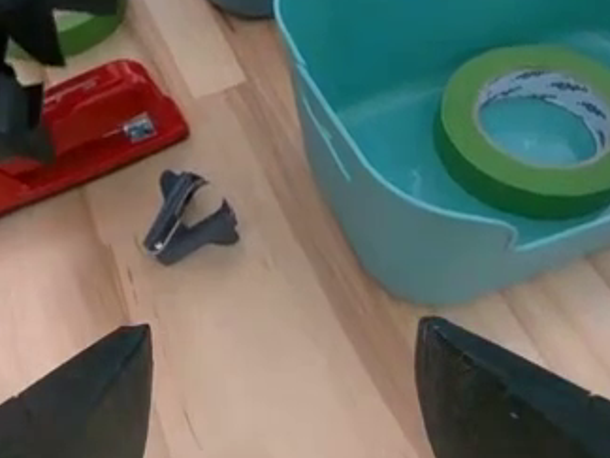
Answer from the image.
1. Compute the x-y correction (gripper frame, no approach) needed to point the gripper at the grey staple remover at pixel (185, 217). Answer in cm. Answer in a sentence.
The in-plane displacement from the gripper axis to the grey staple remover at pixel (185, 217) amounts to 4.0 centimetres left and 6.7 centimetres down.
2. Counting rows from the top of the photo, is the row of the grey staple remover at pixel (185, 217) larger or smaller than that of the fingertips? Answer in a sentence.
The row number is smaller for the grey staple remover at pixel (185, 217).
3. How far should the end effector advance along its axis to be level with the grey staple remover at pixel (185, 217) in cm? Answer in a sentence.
For the fingertips to be even with the grey staple remover at pixel (185, 217), the arm must advance 26.9 centimetres.
